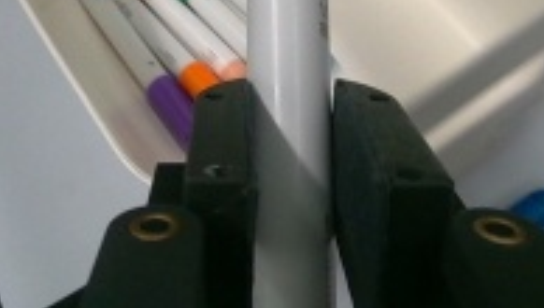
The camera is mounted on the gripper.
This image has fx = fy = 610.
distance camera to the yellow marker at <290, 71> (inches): 3.9
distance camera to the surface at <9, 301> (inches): 11.9
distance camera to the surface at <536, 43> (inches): 6.8
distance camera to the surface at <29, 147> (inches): 13.1
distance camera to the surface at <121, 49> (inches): 12.4
